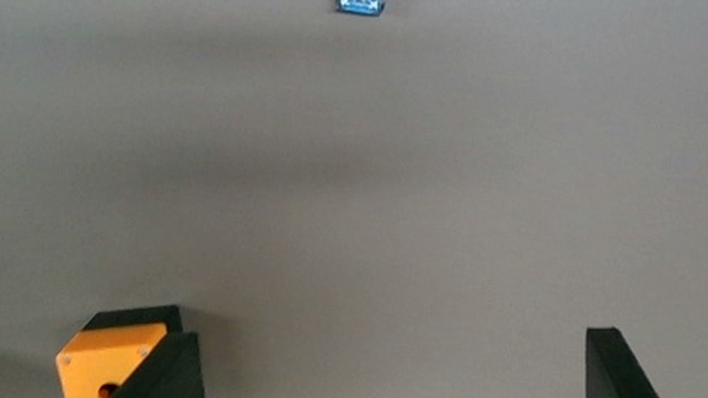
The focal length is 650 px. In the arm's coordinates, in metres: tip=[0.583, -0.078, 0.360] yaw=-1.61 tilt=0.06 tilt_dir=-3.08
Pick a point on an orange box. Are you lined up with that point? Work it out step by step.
Orange box: pixel (107, 363)
Where the gripper would land: (416, 99)
Offset right in the picture ≈ -0.237 m
Offset up in the picture ≈ -0.187 m
Picture right, in the arm's axes = (cos(yaw), sin(yaw)) = (cos(-1.61), sin(-1.61)) = (-0.039, -0.999)
Picture up, in the arm's axes = (-sin(yaw), cos(yaw)) = (0.999, -0.039)
Move = offset right * picture right + offset up * picture up = -0.237 * (-0.039, -0.999) + (-0.187) * (0.999, -0.039) = (-0.178, 0.244) m
Target = tip + move = (0.583, -0.078) + (-0.178, 0.244) = (0.405, 0.166) m
Length of the move = sqrt((-0.178)^2 + 0.244^2) = 0.302 m
Lined up (within 0.02 m)? 0.302 >= 0.02, so no
